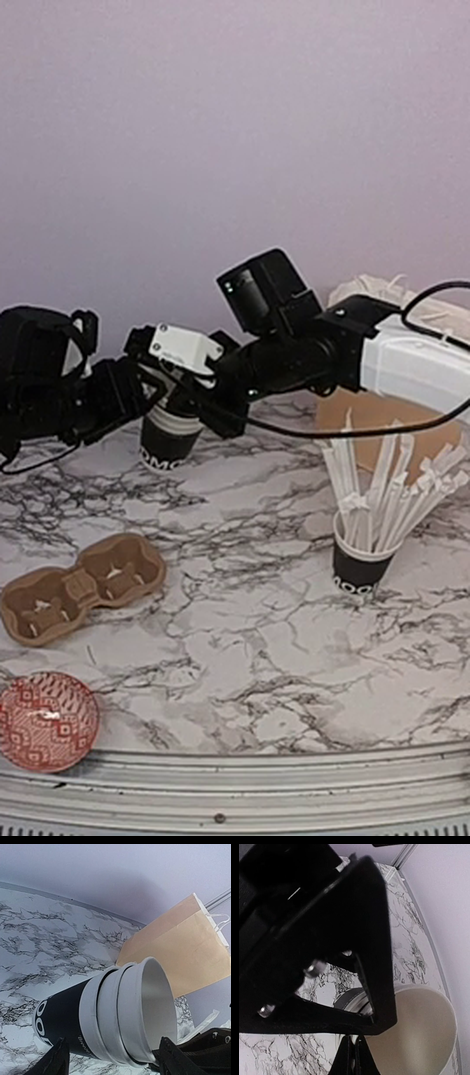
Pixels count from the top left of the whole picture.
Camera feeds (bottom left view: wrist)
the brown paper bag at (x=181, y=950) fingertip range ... 0.31 metres
